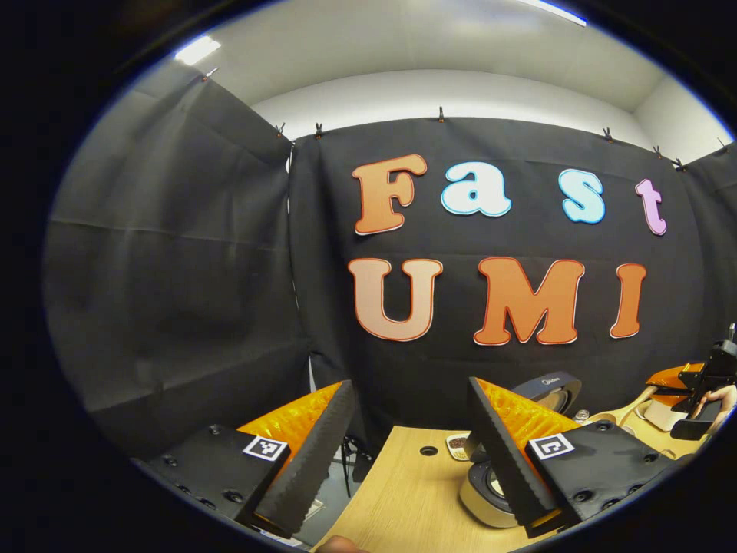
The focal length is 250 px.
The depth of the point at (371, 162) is 81.9 centimeters.
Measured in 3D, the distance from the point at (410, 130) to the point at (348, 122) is 30.1 centimeters.
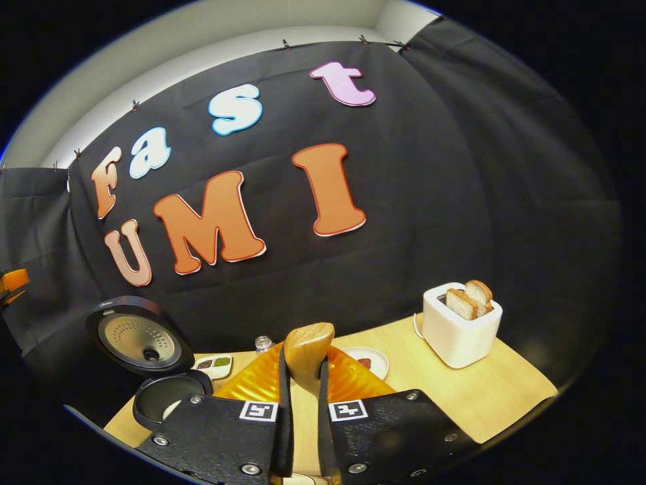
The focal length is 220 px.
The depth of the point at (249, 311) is 66.5 centimeters.
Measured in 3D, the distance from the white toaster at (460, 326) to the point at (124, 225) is 111.4 centimeters.
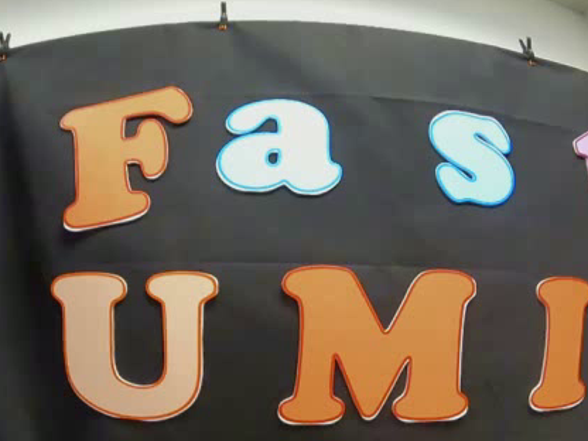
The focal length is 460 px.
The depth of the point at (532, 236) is 83.6 centimeters.
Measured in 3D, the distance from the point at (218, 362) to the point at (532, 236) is 67.7 centimeters.
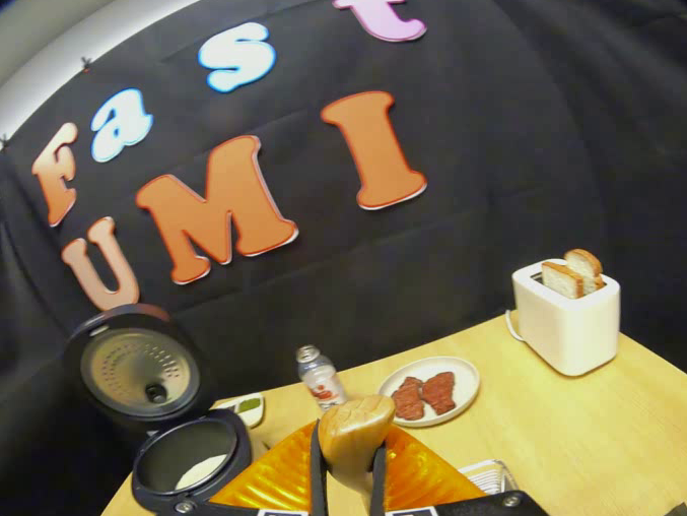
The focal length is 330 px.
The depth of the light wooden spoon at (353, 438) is 10.0 centimeters.
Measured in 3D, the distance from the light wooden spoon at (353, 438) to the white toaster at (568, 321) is 44.1 centimeters.
